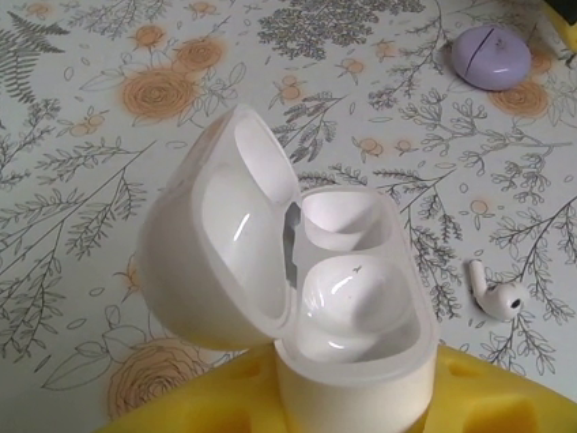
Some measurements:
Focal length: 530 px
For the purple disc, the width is 4.8 centimeters.
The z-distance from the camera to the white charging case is 7.2 centimeters.
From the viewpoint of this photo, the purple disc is 32.4 centimeters away.
